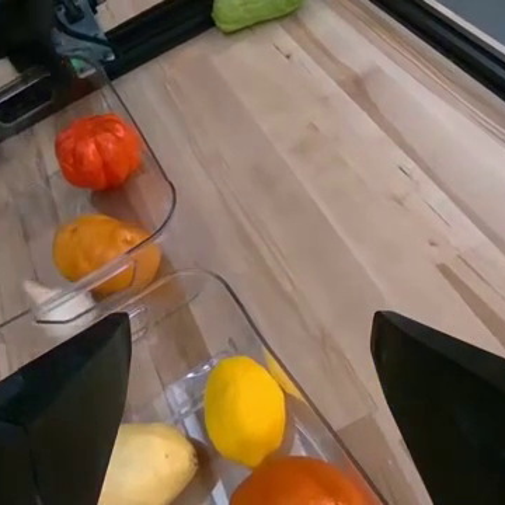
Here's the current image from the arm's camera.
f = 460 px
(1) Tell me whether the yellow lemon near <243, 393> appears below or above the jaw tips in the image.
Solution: below
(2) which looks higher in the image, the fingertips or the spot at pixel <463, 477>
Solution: the fingertips
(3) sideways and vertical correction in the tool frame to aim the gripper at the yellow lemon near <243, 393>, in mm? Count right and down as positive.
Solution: 6, 123
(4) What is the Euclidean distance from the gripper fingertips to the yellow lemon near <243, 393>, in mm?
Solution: 184
